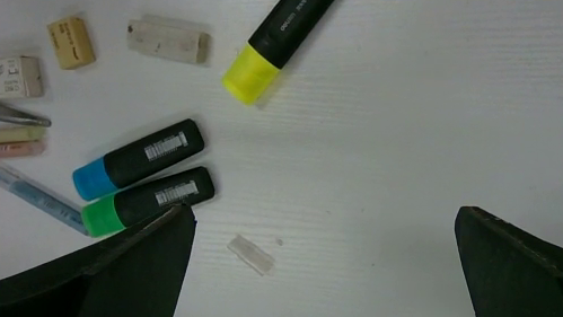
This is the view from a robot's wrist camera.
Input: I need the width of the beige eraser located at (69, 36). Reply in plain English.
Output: It measures about 25mm.
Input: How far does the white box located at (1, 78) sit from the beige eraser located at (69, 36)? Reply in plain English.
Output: They're about 67mm apart.
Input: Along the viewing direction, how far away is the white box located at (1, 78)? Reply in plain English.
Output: Looks like 323mm.
